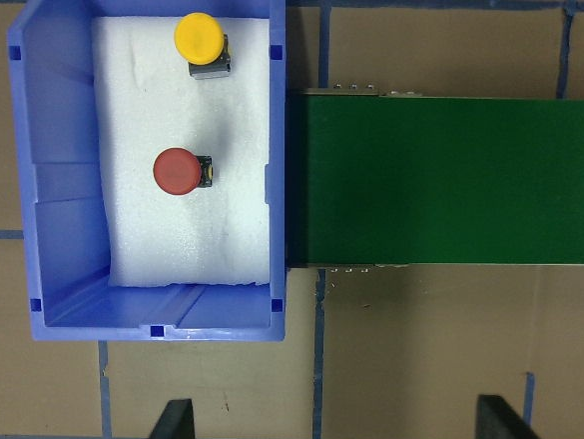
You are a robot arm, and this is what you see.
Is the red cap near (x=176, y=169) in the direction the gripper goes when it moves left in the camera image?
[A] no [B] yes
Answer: B
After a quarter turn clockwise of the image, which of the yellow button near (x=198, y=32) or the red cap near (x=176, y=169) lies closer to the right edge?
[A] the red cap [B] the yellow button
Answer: B
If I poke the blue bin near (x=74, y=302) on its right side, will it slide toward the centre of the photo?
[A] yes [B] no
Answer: B
